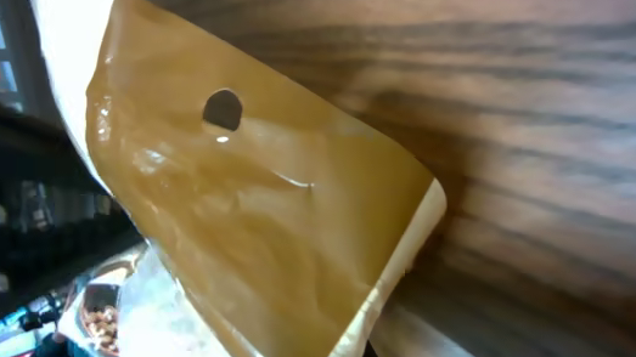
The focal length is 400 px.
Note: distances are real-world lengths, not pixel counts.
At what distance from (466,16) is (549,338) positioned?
0.197 ft

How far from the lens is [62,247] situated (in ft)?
0.416

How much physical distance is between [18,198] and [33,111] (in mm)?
328

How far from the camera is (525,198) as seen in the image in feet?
0.224

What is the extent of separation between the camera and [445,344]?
0.090 metres

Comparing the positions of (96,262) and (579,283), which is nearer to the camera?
(579,283)

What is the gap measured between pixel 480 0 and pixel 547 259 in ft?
0.152

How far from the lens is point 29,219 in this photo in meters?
0.117

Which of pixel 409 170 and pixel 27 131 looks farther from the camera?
pixel 27 131

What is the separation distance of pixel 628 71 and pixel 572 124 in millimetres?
10

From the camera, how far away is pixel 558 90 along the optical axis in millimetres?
61

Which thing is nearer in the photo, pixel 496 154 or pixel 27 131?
pixel 496 154

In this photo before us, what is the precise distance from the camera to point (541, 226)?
0.067m

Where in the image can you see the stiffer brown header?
(255, 219)

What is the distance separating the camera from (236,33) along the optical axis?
0.421ft

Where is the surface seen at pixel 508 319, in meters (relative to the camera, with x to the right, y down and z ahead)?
(0.037, 0.028, 0.076)

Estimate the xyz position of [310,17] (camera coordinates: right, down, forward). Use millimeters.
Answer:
(-2, -41, 100)

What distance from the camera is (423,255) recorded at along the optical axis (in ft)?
0.292
